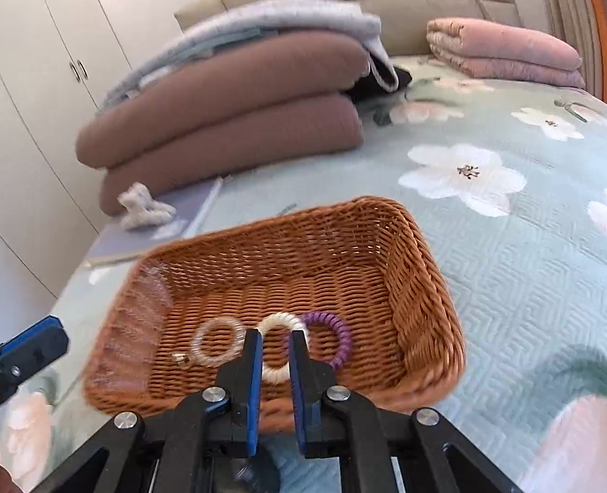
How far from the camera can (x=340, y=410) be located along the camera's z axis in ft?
0.229

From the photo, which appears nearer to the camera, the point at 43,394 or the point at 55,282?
the point at 43,394

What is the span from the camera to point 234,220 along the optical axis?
0.418 meters

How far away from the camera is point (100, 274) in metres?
0.423

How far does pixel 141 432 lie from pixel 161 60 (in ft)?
2.211

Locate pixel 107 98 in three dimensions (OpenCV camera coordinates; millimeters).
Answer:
(-486, -393, 544)

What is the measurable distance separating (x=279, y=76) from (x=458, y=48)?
82.9 centimetres

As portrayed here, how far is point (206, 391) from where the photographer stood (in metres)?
0.073

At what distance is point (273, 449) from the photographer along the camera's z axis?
0.174 m

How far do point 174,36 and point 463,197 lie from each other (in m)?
1.862

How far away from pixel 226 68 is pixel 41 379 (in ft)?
1.973

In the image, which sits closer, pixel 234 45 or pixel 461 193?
pixel 461 193

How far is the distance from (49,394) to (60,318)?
0.540 feet

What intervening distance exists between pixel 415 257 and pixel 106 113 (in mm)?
653

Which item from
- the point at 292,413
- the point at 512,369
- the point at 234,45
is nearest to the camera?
the point at 292,413

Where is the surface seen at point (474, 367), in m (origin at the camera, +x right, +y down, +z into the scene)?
(0.135, 0.089, 0.180)

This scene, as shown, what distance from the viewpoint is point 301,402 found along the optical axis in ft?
0.245

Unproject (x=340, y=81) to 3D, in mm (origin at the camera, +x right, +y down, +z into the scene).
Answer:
(70, -289, 447)

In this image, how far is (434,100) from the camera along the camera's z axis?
2.072ft

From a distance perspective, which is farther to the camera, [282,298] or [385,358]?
[282,298]

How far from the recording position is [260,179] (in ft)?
1.616

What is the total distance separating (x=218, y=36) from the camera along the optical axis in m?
0.441

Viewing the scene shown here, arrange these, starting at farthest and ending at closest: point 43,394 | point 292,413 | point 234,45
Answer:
point 234,45, point 43,394, point 292,413
